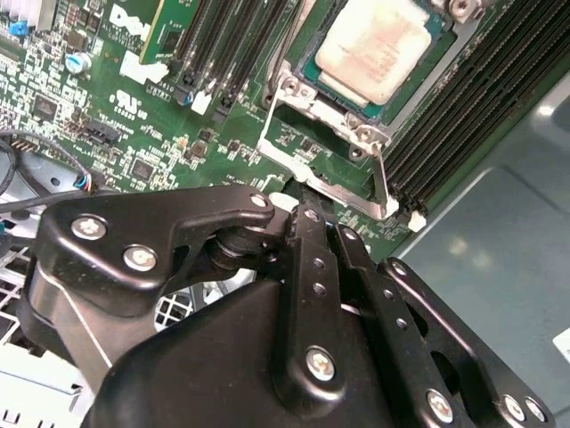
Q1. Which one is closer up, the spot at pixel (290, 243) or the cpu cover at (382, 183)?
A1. the spot at pixel (290, 243)

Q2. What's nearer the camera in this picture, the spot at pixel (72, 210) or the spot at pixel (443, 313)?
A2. the spot at pixel (72, 210)

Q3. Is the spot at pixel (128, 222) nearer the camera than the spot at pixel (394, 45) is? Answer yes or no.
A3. yes

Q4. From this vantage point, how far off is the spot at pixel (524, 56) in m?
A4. 0.169 m

